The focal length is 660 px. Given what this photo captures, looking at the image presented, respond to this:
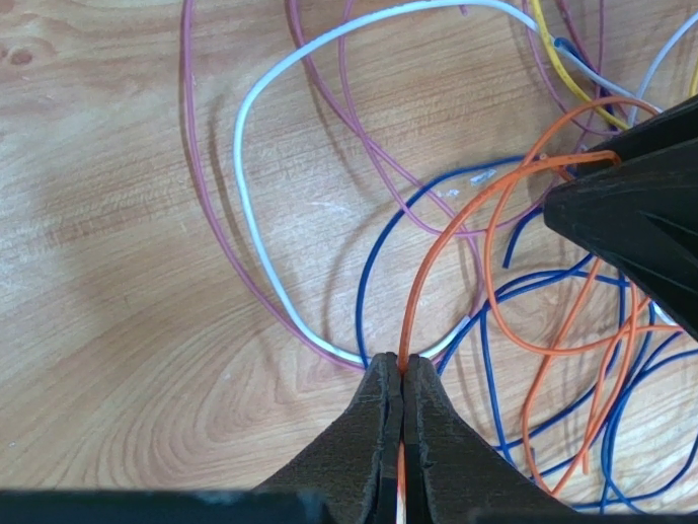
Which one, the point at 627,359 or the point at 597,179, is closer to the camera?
the point at 597,179

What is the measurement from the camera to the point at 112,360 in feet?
0.55

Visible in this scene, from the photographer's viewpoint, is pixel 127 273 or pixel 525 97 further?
pixel 525 97

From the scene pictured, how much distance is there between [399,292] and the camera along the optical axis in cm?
19.2

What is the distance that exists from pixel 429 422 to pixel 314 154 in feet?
0.30

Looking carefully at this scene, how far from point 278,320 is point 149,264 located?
36mm

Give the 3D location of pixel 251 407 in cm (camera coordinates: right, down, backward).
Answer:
(-2.6, 4.0, -18.2)

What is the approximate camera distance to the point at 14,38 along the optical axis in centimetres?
14.5

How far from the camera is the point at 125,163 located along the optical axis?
0.16 m

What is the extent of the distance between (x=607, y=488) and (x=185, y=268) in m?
0.18

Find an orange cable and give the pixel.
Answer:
(482, 197)

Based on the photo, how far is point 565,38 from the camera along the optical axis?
19.4 centimetres

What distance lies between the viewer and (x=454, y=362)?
20.4 centimetres

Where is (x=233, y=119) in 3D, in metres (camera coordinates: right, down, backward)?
(-0.028, -0.034, -0.164)

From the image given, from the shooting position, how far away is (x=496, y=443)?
0.22 m

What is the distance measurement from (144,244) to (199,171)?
0.072ft

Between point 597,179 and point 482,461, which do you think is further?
point 597,179

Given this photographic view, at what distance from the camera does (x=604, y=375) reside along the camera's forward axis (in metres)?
0.22
